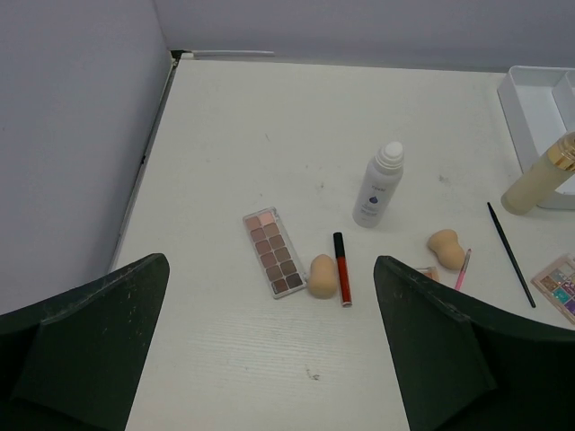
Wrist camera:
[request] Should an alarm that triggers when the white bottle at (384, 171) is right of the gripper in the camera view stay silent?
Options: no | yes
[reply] no
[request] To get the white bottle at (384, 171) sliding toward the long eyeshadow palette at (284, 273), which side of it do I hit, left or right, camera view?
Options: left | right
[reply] right
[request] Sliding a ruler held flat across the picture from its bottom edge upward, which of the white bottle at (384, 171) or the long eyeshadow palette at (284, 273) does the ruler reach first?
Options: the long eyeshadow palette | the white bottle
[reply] the long eyeshadow palette
